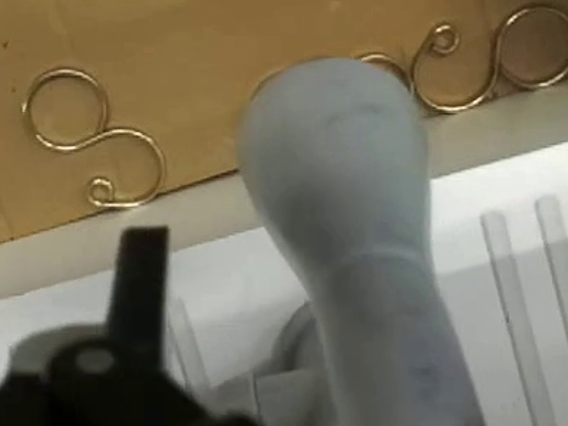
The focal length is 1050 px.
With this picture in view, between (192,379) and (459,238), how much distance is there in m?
0.105

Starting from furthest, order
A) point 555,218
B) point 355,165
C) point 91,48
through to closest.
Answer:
point 91,48 → point 555,218 → point 355,165

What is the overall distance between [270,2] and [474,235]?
14.1 centimetres

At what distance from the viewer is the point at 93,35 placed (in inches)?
17.20

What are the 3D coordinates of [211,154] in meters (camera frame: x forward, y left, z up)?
(0.461, 0.032, 0.026)

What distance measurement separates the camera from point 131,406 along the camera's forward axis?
0.350 feet

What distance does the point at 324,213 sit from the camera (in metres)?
0.162

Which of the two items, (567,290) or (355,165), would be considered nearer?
(355,165)

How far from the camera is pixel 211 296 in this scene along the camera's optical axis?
0.365 meters

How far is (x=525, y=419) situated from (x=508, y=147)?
0.319ft

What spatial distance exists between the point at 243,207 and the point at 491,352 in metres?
0.105

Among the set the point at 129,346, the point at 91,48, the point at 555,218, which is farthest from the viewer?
the point at 91,48

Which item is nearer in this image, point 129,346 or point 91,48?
point 129,346

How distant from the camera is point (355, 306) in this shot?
0.150 meters

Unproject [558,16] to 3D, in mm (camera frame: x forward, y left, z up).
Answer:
(455, -118, 85)

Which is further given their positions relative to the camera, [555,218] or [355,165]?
[555,218]

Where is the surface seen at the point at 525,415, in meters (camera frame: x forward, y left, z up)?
(0.383, -0.086, -0.072)

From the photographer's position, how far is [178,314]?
1.196 feet

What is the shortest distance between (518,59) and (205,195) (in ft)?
0.490

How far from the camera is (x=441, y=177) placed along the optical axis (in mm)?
363

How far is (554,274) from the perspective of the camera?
0.371 metres

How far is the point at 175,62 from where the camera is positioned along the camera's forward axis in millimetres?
445

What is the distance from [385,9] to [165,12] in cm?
9.3
